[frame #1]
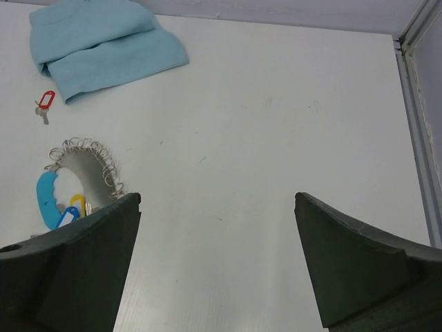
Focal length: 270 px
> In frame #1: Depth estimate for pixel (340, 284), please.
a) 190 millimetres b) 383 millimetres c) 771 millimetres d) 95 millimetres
d)
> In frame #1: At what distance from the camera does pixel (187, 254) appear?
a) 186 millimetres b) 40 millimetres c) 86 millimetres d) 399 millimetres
d)
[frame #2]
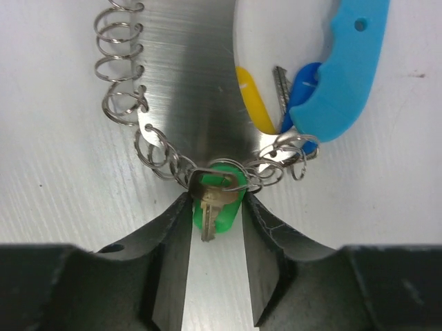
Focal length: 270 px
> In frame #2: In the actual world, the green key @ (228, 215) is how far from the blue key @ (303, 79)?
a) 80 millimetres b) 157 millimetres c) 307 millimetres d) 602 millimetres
a)
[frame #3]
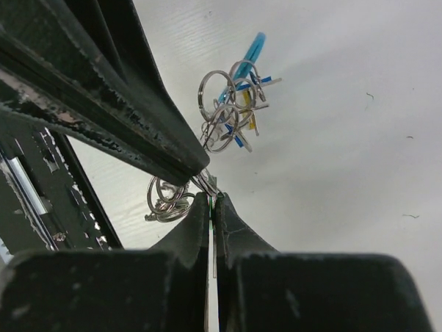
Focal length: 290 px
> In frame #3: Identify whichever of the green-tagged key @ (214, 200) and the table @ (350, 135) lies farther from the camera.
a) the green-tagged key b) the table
b)
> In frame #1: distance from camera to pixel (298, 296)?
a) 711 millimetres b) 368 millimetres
b)
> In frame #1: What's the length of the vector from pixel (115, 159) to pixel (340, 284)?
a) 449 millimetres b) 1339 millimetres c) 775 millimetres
a)
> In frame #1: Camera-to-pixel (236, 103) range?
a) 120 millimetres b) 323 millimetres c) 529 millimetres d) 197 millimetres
c)
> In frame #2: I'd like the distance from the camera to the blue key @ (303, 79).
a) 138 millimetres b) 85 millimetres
a)
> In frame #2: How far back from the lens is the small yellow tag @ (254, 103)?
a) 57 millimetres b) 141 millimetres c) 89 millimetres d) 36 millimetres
b)
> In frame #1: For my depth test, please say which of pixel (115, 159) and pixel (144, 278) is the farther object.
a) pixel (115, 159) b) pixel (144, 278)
a)
